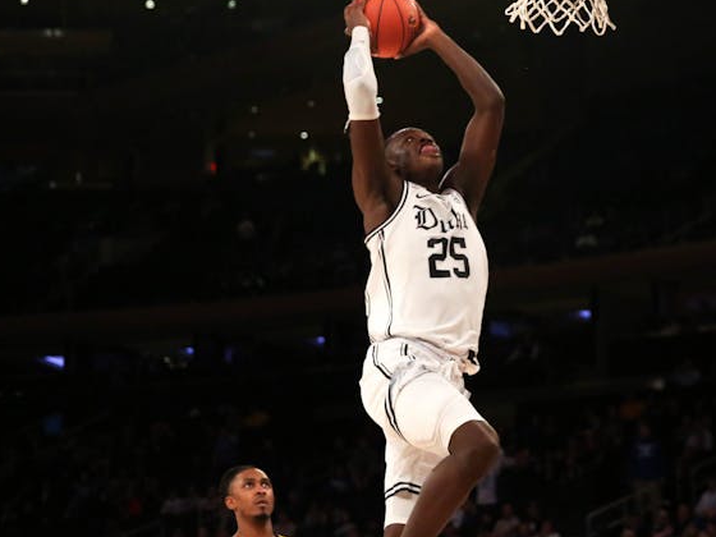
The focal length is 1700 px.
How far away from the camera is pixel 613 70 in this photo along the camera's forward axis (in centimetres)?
2866

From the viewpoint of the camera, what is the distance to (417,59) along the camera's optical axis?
27948 mm

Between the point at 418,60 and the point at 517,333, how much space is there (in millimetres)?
4882

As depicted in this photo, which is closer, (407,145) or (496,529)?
(407,145)

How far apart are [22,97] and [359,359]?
863cm

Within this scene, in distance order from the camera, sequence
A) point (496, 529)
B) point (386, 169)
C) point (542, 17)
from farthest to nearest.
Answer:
point (496, 529), point (542, 17), point (386, 169)

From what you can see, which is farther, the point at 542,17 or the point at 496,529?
the point at 496,529

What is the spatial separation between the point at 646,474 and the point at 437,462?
48.1 feet

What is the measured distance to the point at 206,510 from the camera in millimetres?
23642

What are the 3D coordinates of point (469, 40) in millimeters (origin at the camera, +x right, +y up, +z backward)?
(1848, 3773, -28010)

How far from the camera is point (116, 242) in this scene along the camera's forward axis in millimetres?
29673

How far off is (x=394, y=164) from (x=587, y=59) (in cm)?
2286

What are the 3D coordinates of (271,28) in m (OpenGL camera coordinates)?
(-1.43, 3.97, -28.21)

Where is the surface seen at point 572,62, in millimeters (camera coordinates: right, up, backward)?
(3575, 3449, -28228)

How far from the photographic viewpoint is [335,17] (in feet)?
88.1

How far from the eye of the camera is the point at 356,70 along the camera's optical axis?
571cm

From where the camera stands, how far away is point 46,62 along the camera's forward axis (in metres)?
31.6

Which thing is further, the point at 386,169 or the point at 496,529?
the point at 496,529

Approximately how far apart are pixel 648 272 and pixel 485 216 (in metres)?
3.27

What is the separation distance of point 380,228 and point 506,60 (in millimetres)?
22634

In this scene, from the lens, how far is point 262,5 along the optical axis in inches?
1149

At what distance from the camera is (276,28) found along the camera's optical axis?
2810 centimetres

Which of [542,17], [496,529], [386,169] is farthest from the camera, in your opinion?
[496,529]
